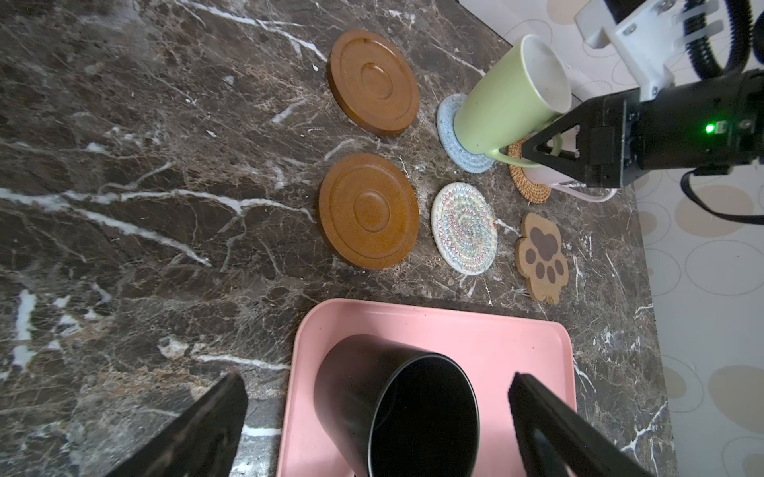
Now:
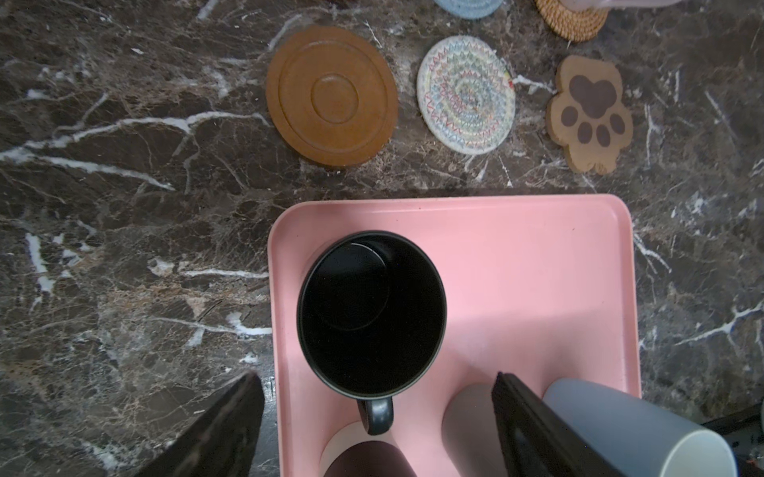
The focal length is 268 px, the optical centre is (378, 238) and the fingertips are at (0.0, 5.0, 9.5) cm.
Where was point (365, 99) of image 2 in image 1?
[394, 216]
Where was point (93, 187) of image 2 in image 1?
[125, 250]
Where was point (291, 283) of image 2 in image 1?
[306, 377]
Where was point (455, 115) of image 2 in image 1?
[457, 241]
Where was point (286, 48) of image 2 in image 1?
[343, 163]
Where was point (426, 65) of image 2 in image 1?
[440, 199]
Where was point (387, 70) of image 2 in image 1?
[413, 196]
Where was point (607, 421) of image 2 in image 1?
out of view
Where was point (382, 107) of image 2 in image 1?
[407, 225]
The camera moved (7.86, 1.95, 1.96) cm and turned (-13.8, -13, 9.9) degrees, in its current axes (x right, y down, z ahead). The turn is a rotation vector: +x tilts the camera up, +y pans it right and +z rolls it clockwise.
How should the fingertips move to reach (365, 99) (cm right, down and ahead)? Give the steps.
In image 1: (394, 216)
Lens distortion: small
Without the rotation = (394, 216) rotated by (13.8, 13, -9.9) degrees = (449, 138)
Parallax in x = 449 - 365 = 84 px
Pixels from centre = 449 - 378 = 71 px
Depth = (focal length · move right - pixels from centre · move ahead) / parallax = (268 · 7.86 - 71 · 1.96) / 84 = (2106.48 - 139.16) / 84 = 1967.32 / 84 = 23.4 cm
Right of the camera ≈ -1.2 cm
Down from the camera ≈ -11.4 cm
From the fingertips = (right, down, depth) - fingertips = (-1.2, -11.4, 23.4) - (0.0, 5.0, 9.5) = (-1.2, -16.4, 13.9) cm
Between the fingers? no
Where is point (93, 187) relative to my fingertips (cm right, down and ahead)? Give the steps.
In image 1: (125, 250)
Lens distortion: small
Without the rotation = (125, 250) rotated by (13.8, 13, -9.9) degrees = (220, 220)
Parallax in x = 220 - 93 = 127 px
Pixels from centre = 220 - 378 = -158 px
Depth = (focal length · move right - pixels from centre · move ahead) / parallax = (268 · 7.86 - (-158) · 1.96) / 127 = (2106.48 - (-309.68)) / 127 = 2416.16 / 127 = 19.0 cm
Right of the camera ≈ -20.2 cm
Down from the camera ≈ -3.4 cm
From the fingertips = (right, down, depth) - fingertips = (-20.2, -3.4, 19.0) - (0.0, 5.0, 9.5) = (-20.2, -8.4, 9.5) cm
Between the fingers? no
